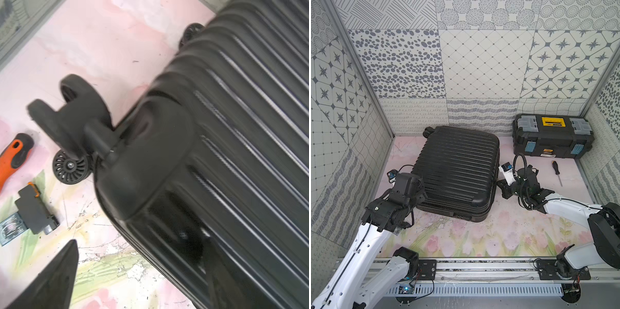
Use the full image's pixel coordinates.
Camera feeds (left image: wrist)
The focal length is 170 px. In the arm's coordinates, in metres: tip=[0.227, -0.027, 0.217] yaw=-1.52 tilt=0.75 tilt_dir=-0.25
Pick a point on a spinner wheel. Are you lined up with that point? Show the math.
Spinner wheel: at (71, 166)
Where the gripper would land, going straight down: (141, 248)
Gap right in the picture ≈ -0.061 m
Gap up in the picture ≈ 0.069 m
Picture right, in the arm's axes = (cos(yaw), sin(yaw)) = (cos(-1.52), sin(-1.52)) = (0.051, -0.999)
Picture up, in the arm's axes = (-sin(yaw), cos(yaw)) = (0.999, 0.051)
Move = gap right * picture right + gap up * picture up = -0.061 * (0.051, -0.999) + 0.069 * (0.999, 0.051) = (0.066, 0.064) m
Goal = tip + move = (0.227, -0.027) + (0.066, 0.064) = (0.293, 0.037) m
Length of the move = sqrt(0.066^2 + 0.064^2) = 0.092 m
Lined up (within 0.02 m)? 0.092 >= 0.02, so no
